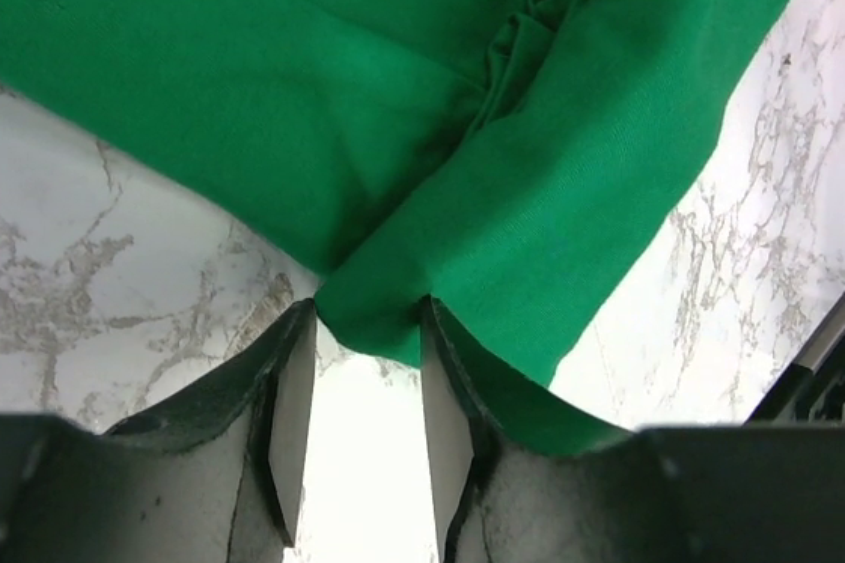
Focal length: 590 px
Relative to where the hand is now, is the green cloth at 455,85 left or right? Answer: Right.
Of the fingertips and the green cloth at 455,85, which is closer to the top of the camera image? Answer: The green cloth at 455,85.
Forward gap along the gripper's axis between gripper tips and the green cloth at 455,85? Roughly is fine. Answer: Around 6 centimeters.
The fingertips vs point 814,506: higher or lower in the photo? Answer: Higher.
